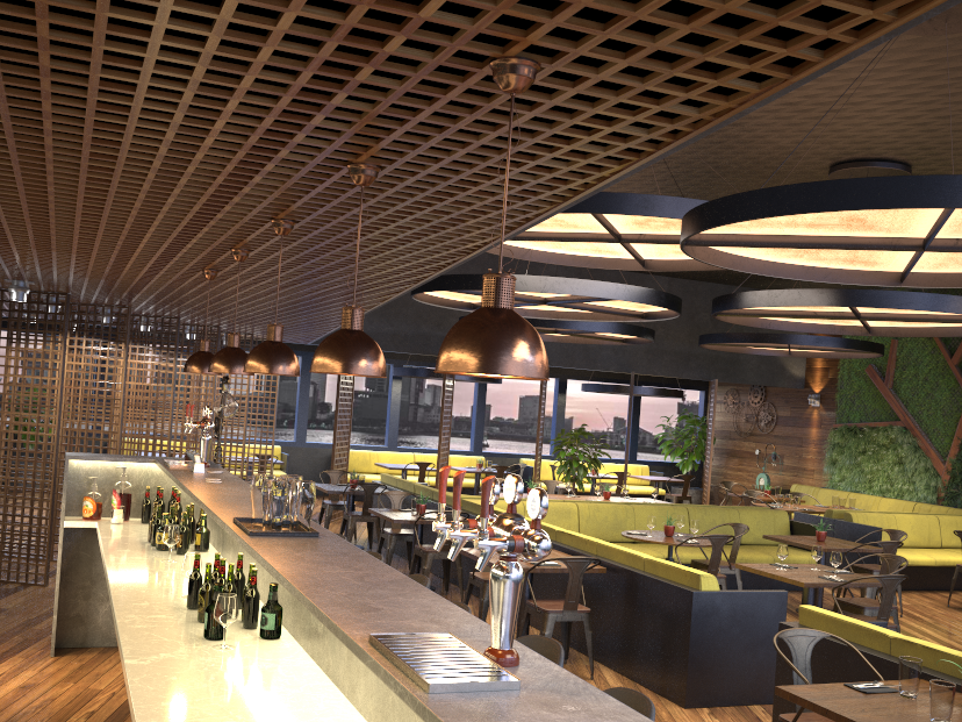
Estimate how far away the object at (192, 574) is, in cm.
494.1
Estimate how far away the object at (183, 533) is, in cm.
629.9
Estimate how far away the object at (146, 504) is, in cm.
734.3
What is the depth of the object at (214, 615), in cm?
416.5
